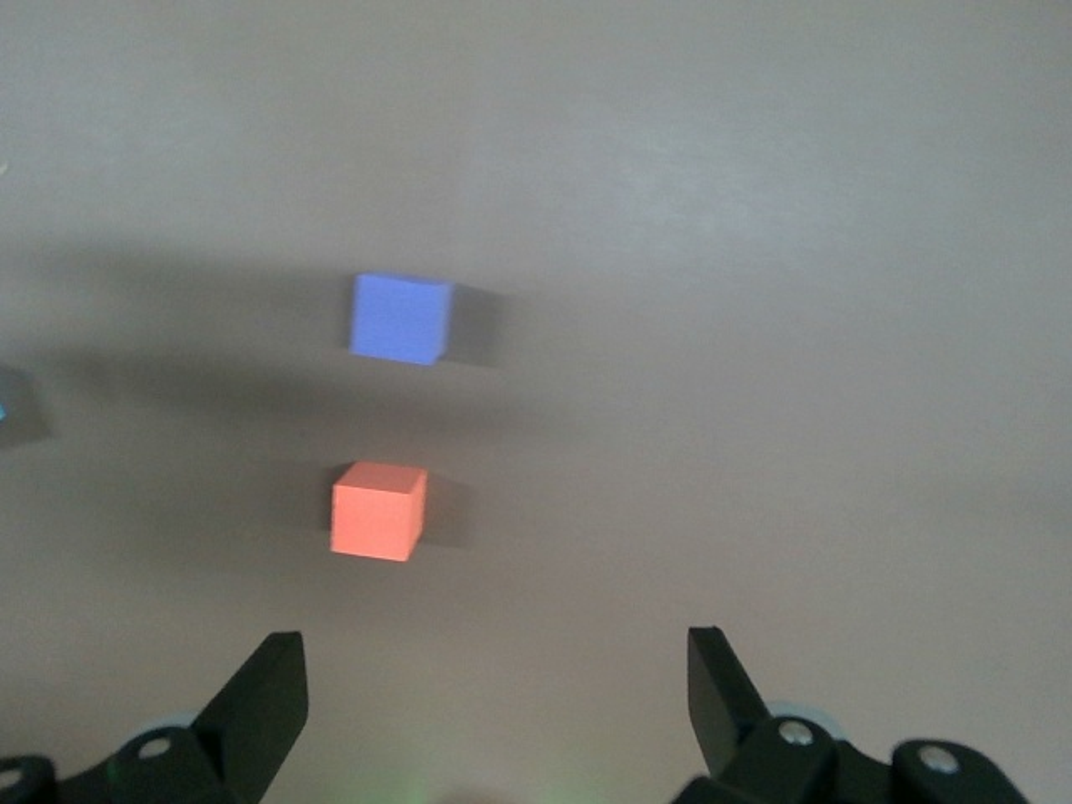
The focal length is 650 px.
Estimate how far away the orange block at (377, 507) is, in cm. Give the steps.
Actual size ≈ 7.8 cm
Edge pixels: (373, 556), (382, 465)
Size in the image = √((382 - 373)² + (556 - 465)²) = 91 px
Distance = focal length × actual size / size in the image = 650 × 7.8 / 91 = 55.7 cm
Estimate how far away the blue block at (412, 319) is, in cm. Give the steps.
Actual size ≈ 7.1 cm
Edge pixels: (353, 313), (448, 324)
Size in the image = √((448 - 353)² + (324 - 313)²) = 96 px
Distance = focal length × actual size / size in the image = 650 × 7.1 / 96 = 48.1 cm
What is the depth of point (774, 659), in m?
0.609
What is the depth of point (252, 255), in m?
0.534
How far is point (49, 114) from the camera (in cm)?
51.2
